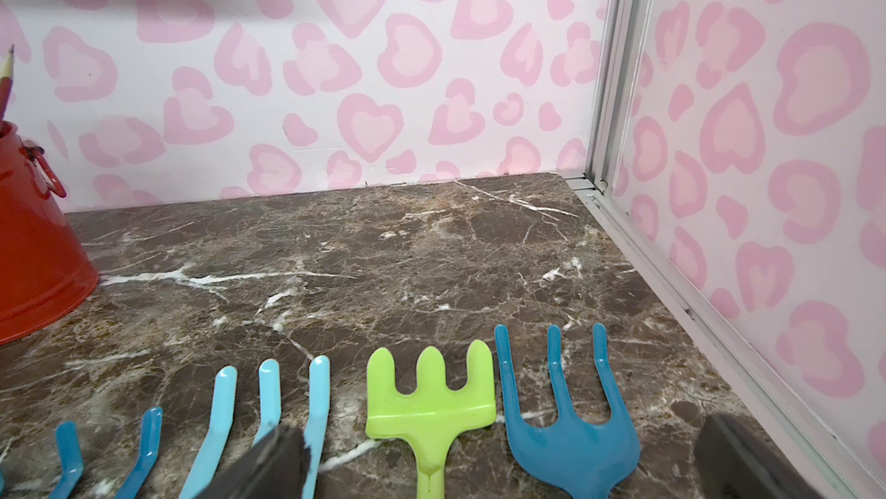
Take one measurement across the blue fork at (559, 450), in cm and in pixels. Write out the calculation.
Real span: about 6.8 cm
Endpoints: (513, 456), (639, 442)
Apparent span = sqrt((639 - 513)^2 + (456 - 442)^2) = 127 px
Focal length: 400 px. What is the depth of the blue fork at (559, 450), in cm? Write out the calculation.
Distance from the camera = focal length * real span / apparent span = 400 * 6.8 / 127 = 21.4 cm
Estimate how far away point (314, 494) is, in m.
0.198
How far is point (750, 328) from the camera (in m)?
0.356
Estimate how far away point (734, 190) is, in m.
0.361
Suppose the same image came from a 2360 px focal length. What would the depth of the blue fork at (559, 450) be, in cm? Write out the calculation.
Distance from the camera = focal length * real span / apparent span = 2360 * 6.8 / 127 = 126.4 cm
